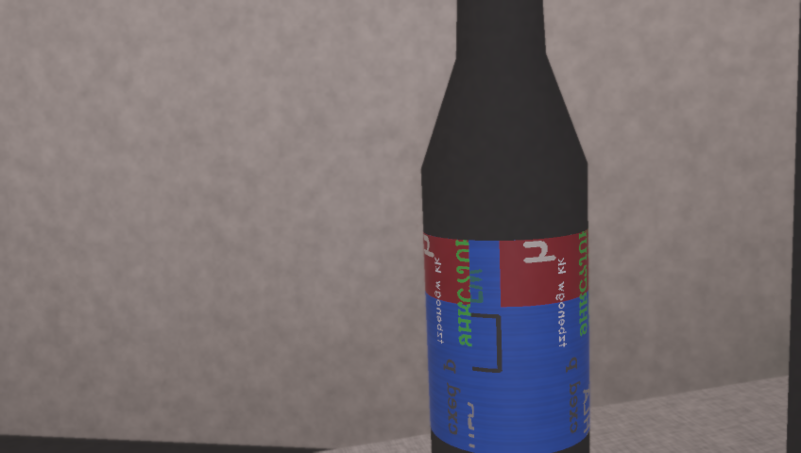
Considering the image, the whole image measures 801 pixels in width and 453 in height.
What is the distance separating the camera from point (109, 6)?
8.715 ft

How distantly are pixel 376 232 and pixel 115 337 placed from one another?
110.8 centimetres

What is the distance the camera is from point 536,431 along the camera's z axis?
0.254 m

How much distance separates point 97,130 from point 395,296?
1.252m

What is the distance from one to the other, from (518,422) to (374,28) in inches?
92.87

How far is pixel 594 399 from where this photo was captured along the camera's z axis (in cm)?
253.0

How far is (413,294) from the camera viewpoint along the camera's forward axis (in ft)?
8.521

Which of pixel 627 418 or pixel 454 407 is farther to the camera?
pixel 627 418

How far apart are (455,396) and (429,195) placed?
0.234 feet

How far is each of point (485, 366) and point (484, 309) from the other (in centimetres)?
2.0

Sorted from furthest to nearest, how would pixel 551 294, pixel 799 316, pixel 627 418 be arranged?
1. pixel 627 418
2. pixel 551 294
3. pixel 799 316

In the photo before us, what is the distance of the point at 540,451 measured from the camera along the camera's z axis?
0.255 m

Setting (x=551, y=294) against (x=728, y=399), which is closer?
(x=551, y=294)

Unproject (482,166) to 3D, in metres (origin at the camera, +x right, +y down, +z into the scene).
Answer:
(0.027, -0.020, 0.244)

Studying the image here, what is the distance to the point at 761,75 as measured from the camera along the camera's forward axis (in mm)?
2293

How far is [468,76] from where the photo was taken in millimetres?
254

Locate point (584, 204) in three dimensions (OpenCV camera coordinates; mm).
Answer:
(64, -8, 258)

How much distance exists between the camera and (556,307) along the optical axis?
0.824 ft

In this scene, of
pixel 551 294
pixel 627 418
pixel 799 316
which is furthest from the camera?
pixel 627 418

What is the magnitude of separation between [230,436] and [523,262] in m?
2.762

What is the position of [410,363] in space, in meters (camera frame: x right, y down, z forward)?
(0.035, 0.486, 2.635)

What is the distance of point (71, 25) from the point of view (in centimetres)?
269.4

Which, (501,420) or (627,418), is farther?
(627,418)
